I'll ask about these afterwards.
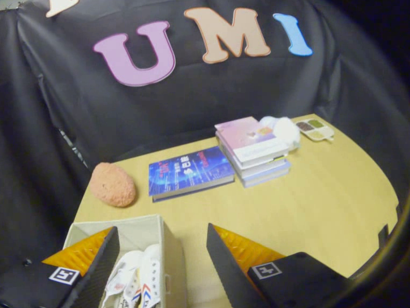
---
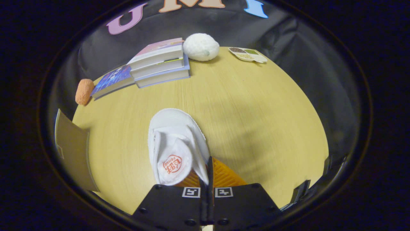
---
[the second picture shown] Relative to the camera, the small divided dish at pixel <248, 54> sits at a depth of 394 mm.
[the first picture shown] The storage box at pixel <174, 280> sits 198 mm from the camera.
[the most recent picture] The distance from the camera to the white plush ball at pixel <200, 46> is 263 mm.
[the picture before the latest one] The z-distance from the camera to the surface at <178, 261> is 264 mm.
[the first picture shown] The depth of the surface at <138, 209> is 463 mm.
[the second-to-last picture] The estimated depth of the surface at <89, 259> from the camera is 67 mm.
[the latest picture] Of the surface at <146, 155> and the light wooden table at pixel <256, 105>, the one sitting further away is the light wooden table at pixel <256, 105>.
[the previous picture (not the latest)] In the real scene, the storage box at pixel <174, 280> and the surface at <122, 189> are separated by 348 mm, point to point.
